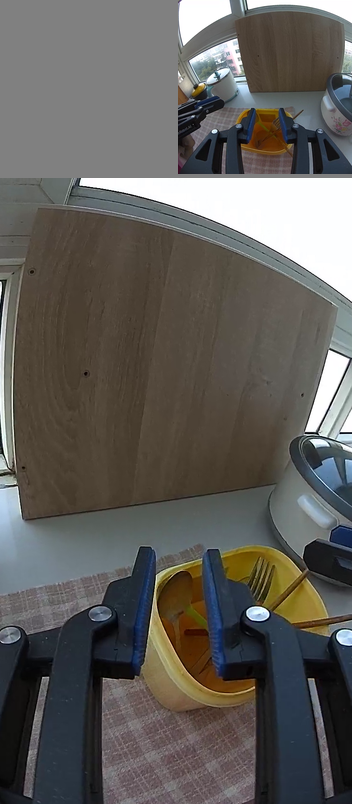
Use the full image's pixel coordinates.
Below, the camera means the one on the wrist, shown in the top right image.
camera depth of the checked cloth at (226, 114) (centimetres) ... 38.4
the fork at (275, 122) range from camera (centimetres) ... 20.3
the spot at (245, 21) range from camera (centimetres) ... 27.6
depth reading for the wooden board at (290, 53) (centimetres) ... 33.2
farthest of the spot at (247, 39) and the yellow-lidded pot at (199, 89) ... yellow-lidded pot at (199, 89)
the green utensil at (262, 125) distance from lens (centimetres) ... 23.4
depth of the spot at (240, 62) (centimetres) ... 53.5
